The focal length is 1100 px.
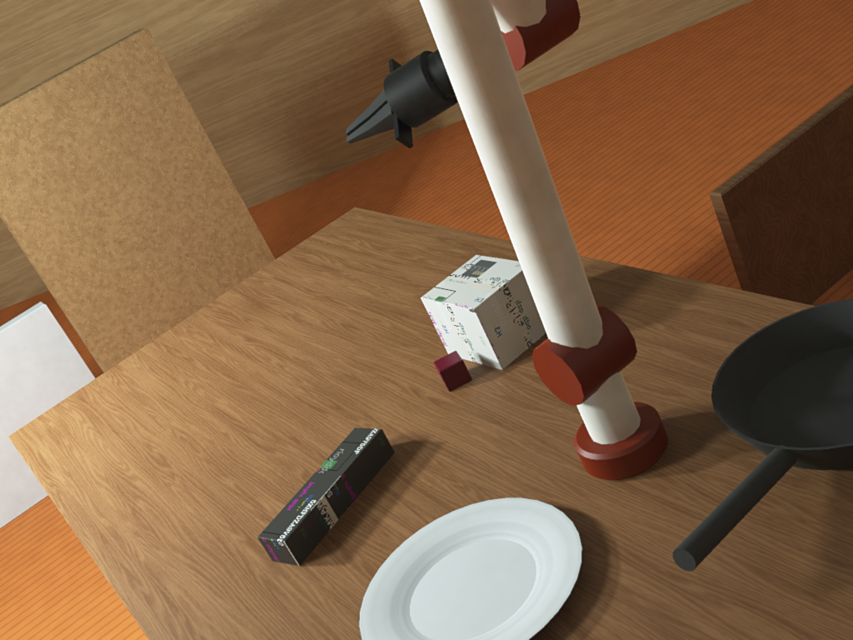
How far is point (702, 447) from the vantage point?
3.650 feet

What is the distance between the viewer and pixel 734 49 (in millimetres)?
3945

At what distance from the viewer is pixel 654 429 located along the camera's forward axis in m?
1.12

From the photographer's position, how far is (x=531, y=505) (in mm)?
1126

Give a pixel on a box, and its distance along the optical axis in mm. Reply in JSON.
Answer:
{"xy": [486, 312], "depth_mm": 1382}

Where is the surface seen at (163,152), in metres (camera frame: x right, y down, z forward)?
(-0.720, -0.458, 3.010)

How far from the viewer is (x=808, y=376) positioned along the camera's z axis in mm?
1132

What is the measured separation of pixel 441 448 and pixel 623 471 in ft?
0.89

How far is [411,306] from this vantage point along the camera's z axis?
1.69 m

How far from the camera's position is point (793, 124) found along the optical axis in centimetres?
320.5

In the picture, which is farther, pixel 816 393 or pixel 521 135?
pixel 816 393

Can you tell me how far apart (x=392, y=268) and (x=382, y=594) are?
2.710 ft

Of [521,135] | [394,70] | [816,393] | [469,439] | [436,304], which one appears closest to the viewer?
[521,135]

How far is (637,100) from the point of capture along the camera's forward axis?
3.92m

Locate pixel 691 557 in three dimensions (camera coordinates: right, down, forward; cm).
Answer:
(21.5, 19.2, 88.9)

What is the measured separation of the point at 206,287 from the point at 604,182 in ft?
4.14

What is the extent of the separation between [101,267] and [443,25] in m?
2.26

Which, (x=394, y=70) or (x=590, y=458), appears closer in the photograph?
(x=590, y=458)
